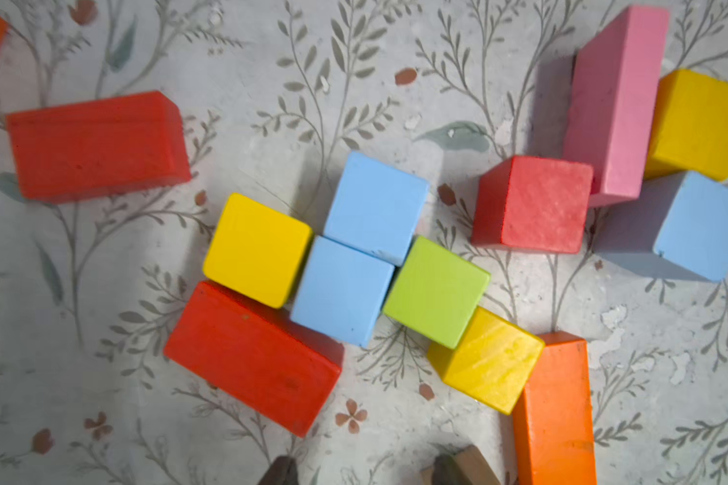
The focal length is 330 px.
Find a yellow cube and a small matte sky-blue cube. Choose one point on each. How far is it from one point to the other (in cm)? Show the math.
Yellow cube: pixel (701, 107), depth ~ 11.4 cm
Small matte sky-blue cube: pixel (380, 199), depth ~ 11.4 cm
Offset in the image plane ~ 11.7 cm
Depth offset = 11.4 - 11.4 = 0.0 cm
Straight-line distance = sqrt(offset in the image plane**2 + depth offset**2) = sqrt(11.7**2 + 0.0**2) = 11.7 cm
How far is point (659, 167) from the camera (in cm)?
11.9
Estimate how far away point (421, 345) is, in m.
0.140
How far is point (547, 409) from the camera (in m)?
0.134
